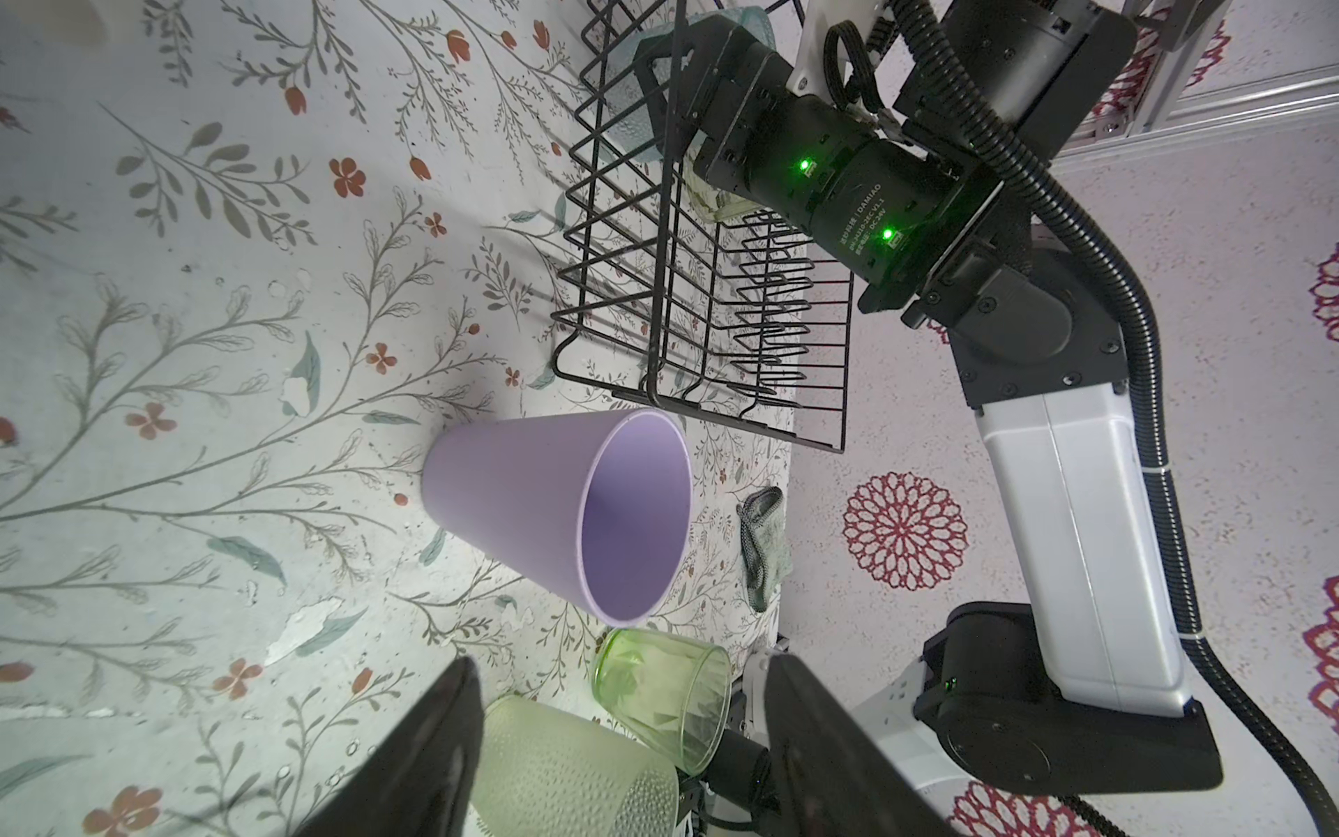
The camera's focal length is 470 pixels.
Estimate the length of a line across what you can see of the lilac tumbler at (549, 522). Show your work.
Actual span ≈ 12.4 cm
Opposite edges: (446, 529), (689, 514)
Span in pixels = √((689 − 446)² + (529 − 514)²) = 243 px
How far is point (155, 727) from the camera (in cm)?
17.5
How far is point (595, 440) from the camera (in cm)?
18.3
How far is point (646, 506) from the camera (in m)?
0.25
